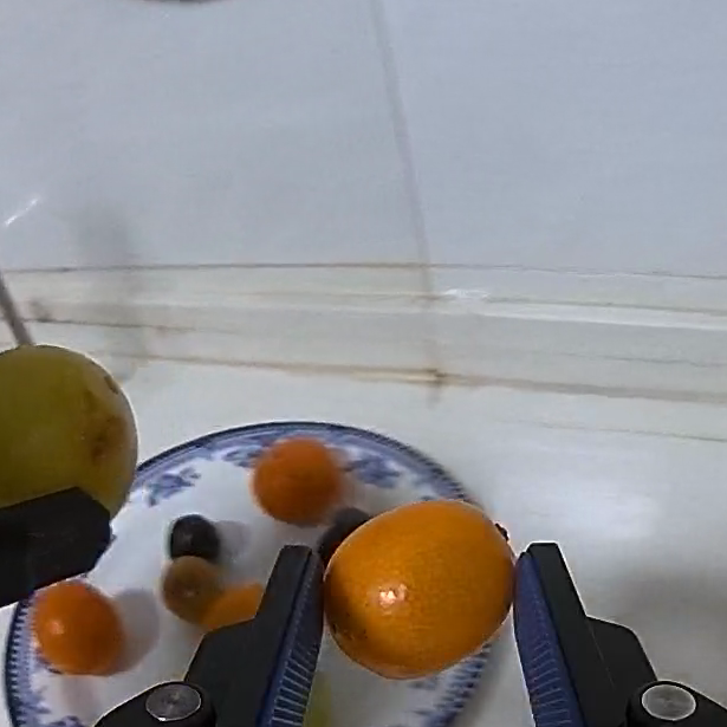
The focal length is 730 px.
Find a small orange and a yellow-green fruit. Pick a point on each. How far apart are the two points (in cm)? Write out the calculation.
Small orange: at (416, 592), depth ≈ 11.5 cm
Yellow-green fruit: at (36, 422), depth ≈ 14.8 cm
Difference across the image ≈ 8.9 cm
Depth difference = 14.8 − 11.5 = 3.3 cm
Total distance = √(difference across the image² + depth difference²) = √(8.9² + 3.3²) = 9.5 cm
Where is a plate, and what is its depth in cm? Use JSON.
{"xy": [383, 726], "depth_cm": 23.2}
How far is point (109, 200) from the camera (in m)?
0.42
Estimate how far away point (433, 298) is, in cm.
38.3
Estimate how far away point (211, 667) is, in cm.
8.9
